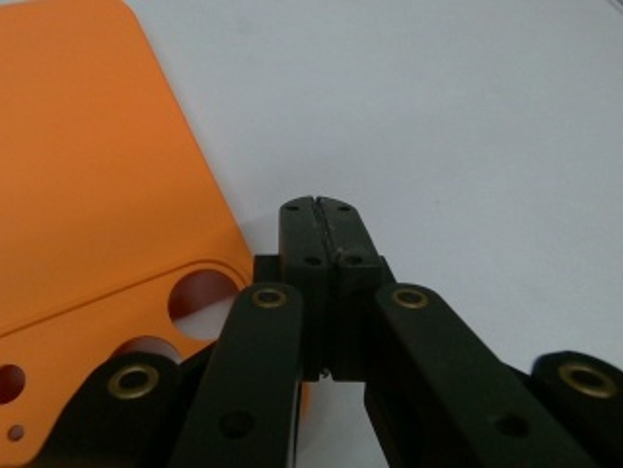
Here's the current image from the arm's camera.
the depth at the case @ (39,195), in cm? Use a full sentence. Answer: The camera is separated from the case @ (39,195) by 10.3 centimetres.
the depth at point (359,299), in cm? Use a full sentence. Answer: The camera is separated from point (359,299) by 8.0 centimetres.
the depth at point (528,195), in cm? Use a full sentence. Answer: The camera is separated from point (528,195) by 15.1 centimetres.
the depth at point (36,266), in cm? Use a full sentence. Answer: The camera is separated from point (36,266) by 9.5 centimetres.
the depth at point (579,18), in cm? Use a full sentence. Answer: The camera is separated from point (579,18) by 20.5 centimetres.
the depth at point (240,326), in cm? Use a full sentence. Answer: The camera is separated from point (240,326) by 6.4 centimetres.
